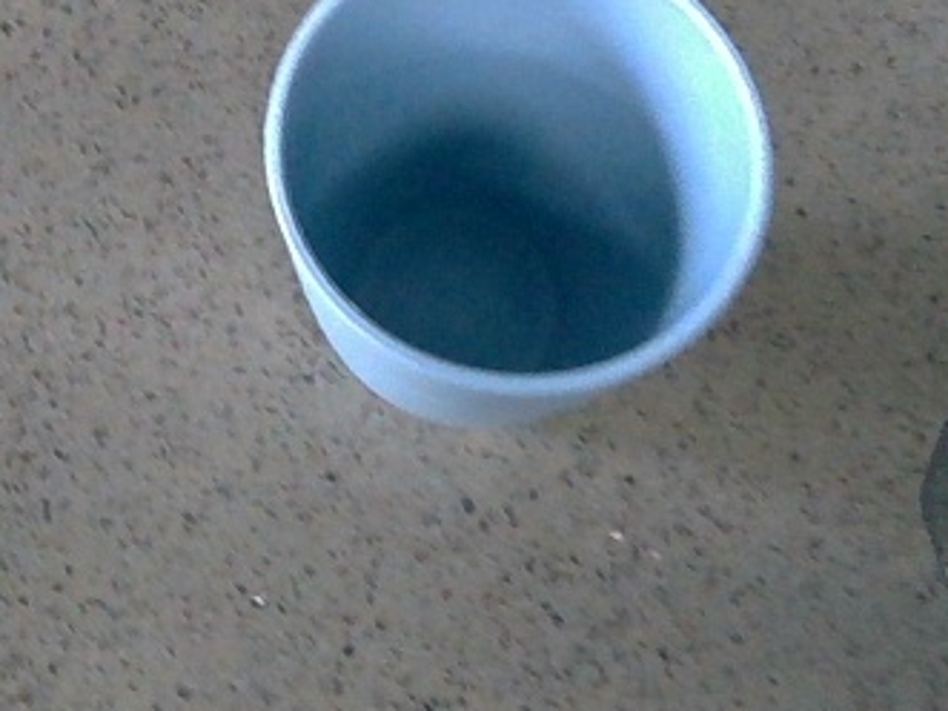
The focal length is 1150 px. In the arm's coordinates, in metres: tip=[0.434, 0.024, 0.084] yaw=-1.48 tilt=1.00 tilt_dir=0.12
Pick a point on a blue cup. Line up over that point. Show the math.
Blue cup: at (519, 139)
Where the gripper would land: (389, 664)
Offset right in the image: about 0.029 m
Offset up in the image: about 0.104 m
Image right, in the arm's axes = (cos(yaw), sin(yaw)) = (cos(-1.48), sin(-1.48)) = (0.091, -0.996)
Image up, in the arm's axes = (-sin(yaw), cos(yaw)) = (0.996, 0.091)
Move = offset right * image right + offset up * image up = 0.029 * (0.091, -0.996) + 0.104 * (0.996, 0.091) = (0.106, -0.019) m
Goal = tip + move = (0.434, 0.024) + (0.106, -0.019) = (0.540, 0.005) m
Length of the move = sqrt(0.106^2 + (-0.019)^2) = 0.108 m
Lined up before the move (within 0.02 m)? 0.108 >= 0.02, so no
